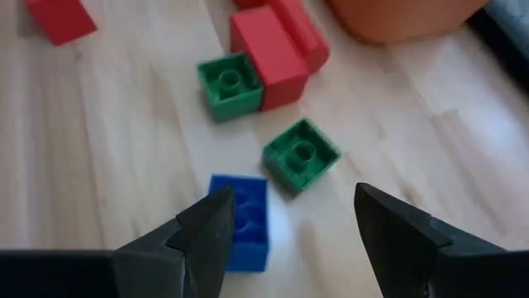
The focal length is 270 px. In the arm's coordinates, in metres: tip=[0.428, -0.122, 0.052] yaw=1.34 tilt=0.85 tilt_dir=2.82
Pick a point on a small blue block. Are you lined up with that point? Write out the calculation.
Small blue block: pixel (244, 223)
Going straight down, the gripper lands at: (279, 224)
Error right in the image ≈ -0.020 m
Error up in the image ≈ -0.006 m
Image right, in the arm's axes = (cos(yaw), sin(yaw)) = (cos(1.34), sin(1.34)) = (0.229, 0.973)
Image up, in the arm's axes = (-sin(yaw), cos(yaw)) = (-0.973, 0.229)
Move = error right × image right + error up × image up = -0.020 × (0.229, 0.973) + (-0.006) × (-0.973, 0.229) = (0.001, -0.021) m
New position = tip + move = (0.428, -0.122) + (0.001, -0.021) = (0.429, -0.143) m
Length of the move = √(0.001² + (-0.021)²) = 0.021 m
Lined up (within 0.02 m)? 0.021 ≥ 0.02, so no
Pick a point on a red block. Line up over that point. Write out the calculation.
Red block: pixel (266, 55)
Going straight down, the gripper lands at: (279, 224)
Error right in the image ≈ -0.011 m
Error up in the image ≈ 0.095 m
Image right, in the arm's axes = (cos(yaw), sin(yaw)) = (cos(1.34), sin(1.34)) = (0.229, 0.973)
Image up, in the arm's axes = (-sin(yaw), cos(yaw)) = (-0.973, 0.229)
Move = error right × image right + error up × image up = -0.011 × (0.229, 0.973) + 0.095 × (-0.973, 0.229) = (-0.095, 0.011) m
New position = tip + move = (0.428, -0.122) + (-0.095, 0.011) = (0.333, -0.111) m
Length of the move = √((-0.095)² + 0.011²) = 0.096 m
Lined up already (within 0.02 m)? 0.096 ≥ 0.02, so no
